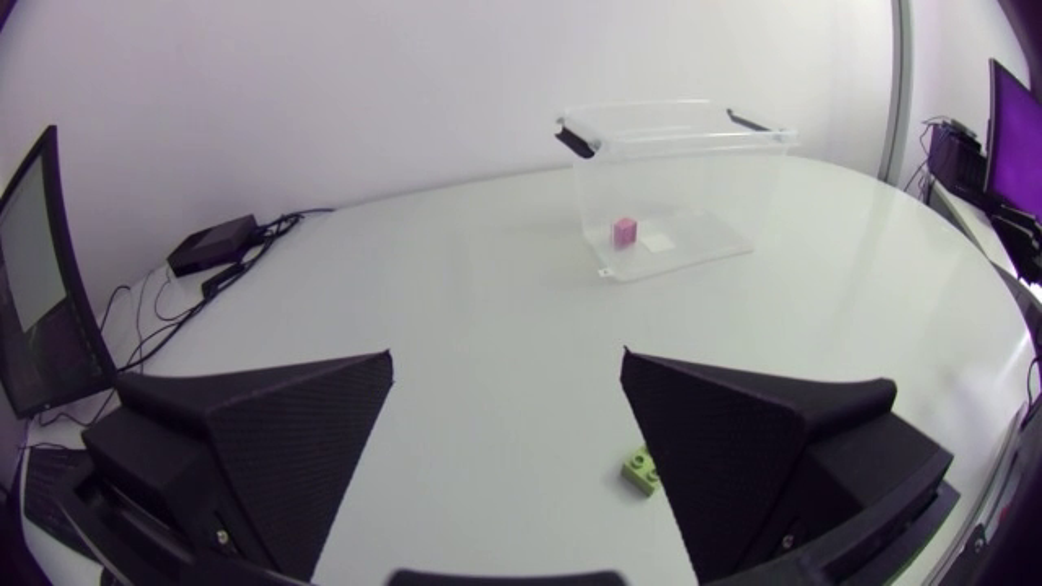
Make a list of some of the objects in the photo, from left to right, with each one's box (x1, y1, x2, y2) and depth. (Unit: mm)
clear plastic bin: [557, 101, 798, 280]; 342 mm
pink block: [612, 218, 637, 249]; 382 mm
green toy block: [622, 446, 661, 496]; 218 mm

